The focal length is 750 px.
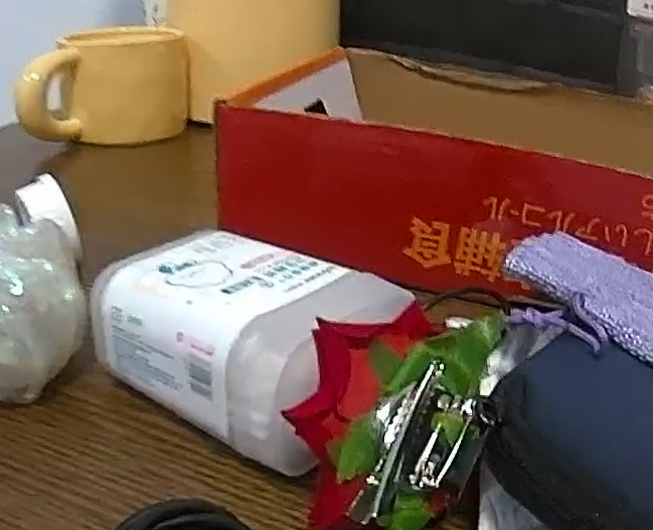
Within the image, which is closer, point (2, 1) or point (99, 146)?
point (99, 146)

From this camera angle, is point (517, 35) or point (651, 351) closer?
point (651, 351)

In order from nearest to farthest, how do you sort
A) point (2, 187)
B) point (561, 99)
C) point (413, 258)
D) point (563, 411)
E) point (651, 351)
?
point (563, 411), point (651, 351), point (413, 258), point (2, 187), point (561, 99)

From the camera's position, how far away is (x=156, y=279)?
21.9 centimetres

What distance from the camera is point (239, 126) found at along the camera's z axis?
0.32 meters

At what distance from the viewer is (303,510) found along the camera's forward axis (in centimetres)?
19.3

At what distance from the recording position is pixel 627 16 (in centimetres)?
54.6

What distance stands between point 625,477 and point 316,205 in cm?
19.8

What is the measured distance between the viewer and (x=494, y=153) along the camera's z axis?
0.29m

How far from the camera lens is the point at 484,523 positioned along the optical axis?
0.564 ft

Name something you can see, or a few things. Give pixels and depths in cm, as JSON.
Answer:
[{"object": "open red cardboard box", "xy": [477, 217], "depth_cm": 30.2}, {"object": "white plastic container", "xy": [226, 340], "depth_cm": 19.3}, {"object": "red flower", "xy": [357, 418], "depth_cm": 16.8}, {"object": "navy case", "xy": [619, 471], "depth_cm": 15.0}]

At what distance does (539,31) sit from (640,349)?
483 mm

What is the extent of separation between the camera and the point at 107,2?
0.87 metres

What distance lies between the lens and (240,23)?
1.785ft

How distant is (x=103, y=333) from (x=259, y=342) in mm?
64

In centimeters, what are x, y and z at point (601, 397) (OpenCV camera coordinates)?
(6.7, 2.9, 17.0)

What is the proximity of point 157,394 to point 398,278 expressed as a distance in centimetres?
13.9

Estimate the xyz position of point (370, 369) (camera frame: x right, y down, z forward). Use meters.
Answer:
(0.011, 0.025, 0.178)
